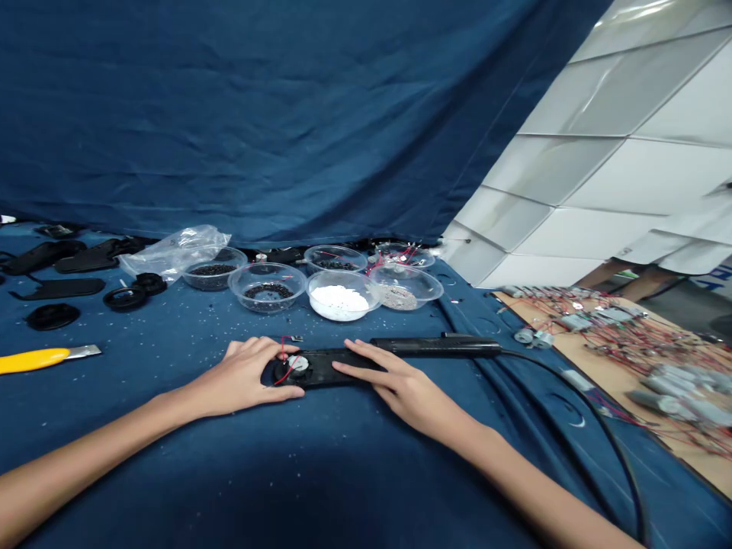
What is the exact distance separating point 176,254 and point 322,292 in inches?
12.84

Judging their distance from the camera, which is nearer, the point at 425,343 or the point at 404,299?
the point at 425,343

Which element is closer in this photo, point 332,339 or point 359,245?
point 332,339

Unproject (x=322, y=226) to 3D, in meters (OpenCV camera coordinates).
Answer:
(-0.101, -0.146, 0.546)

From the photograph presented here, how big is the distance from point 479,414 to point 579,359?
0.258 meters

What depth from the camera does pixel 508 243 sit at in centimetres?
60.2

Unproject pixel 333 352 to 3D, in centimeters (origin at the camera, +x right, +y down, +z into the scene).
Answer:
(-4.6, 14.6, 33.8)

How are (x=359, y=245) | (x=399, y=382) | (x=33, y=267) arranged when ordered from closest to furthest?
(x=399, y=382)
(x=33, y=267)
(x=359, y=245)

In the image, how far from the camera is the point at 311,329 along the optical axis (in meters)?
0.398

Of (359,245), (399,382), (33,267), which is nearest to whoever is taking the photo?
(399,382)

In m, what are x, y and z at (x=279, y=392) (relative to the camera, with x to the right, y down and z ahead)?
(-0.096, 0.178, 0.257)

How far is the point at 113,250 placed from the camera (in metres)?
0.391

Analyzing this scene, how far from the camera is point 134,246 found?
1.384 feet

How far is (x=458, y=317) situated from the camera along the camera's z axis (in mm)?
538

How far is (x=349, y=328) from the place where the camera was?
426 mm

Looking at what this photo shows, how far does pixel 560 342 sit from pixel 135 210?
0.931 metres

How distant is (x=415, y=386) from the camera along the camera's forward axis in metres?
0.278

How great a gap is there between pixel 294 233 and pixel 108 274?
1.317 feet

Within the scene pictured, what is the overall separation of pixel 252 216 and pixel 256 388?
437 millimetres

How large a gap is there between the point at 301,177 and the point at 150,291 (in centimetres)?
41.1

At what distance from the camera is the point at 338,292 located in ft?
1.582

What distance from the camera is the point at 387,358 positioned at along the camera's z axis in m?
0.315

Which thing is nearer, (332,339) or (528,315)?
(332,339)
